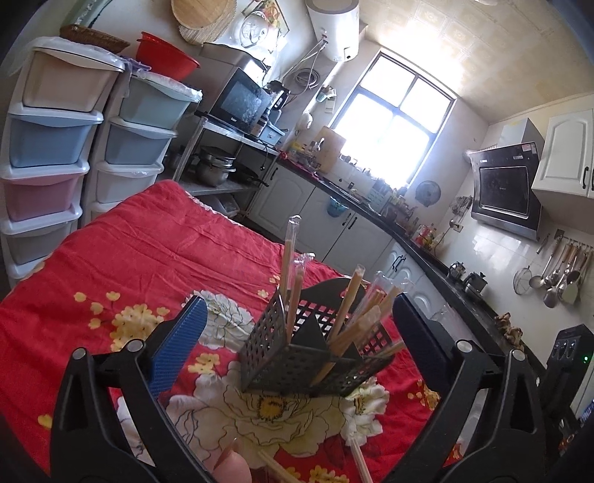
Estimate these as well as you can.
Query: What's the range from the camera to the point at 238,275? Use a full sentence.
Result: Judging by eye, the point at 238,275 is 43 centimetres from the camera.
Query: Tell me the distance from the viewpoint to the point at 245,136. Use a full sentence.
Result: The range from the camera to the point at 245,136 is 130 centimetres.
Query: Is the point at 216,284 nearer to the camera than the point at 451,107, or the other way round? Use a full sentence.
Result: Of the point at 451,107 and the point at 216,284, the one in front from the camera's view is the point at 216,284.
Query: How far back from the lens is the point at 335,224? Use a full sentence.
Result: The z-distance from the camera to the point at 335,224 is 200 centimetres.
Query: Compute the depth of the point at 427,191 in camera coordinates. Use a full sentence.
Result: Measured from the camera, the point at 427,191 is 224 centimetres away.
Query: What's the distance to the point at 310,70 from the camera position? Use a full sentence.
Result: The depth of the point at 310,70 is 179 centimetres.
